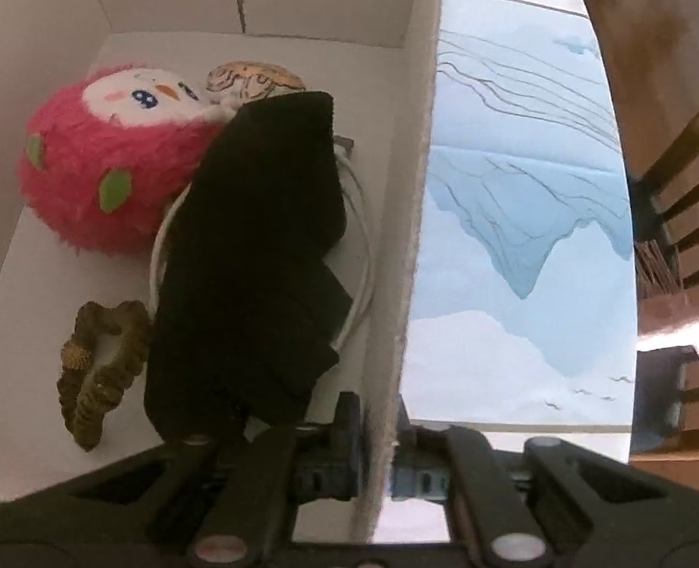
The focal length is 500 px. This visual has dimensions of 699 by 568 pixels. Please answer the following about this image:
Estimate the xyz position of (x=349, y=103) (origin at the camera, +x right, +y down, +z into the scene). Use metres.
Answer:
(-0.001, -0.104, 0.274)

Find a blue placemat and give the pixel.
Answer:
(518, 229)

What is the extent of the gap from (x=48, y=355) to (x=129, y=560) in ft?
0.677

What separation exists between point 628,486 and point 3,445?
0.259 m

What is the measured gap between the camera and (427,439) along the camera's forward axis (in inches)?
4.15

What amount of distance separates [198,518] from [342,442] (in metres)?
0.039

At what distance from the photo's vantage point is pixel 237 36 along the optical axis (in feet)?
0.937

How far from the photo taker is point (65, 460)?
0.640ft

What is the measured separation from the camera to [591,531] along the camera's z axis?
5.5 centimetres

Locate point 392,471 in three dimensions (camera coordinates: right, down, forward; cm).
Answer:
(0.9, 4.0, 10.2)

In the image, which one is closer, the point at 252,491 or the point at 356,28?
the point at 252,491

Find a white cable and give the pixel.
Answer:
(369, 250)

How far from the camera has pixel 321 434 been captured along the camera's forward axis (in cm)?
10.9

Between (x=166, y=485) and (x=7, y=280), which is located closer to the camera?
(x=166, y=485)

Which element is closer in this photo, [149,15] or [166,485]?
[166,485]

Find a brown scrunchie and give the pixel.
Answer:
(102, 372)

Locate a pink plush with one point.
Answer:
(111, 176)

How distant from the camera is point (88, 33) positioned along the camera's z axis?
25.6 centimetres

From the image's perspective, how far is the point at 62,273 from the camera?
0.752ft

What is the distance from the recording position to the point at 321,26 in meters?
0.277

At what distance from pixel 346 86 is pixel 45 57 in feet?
0.597

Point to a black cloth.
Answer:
[254,244]
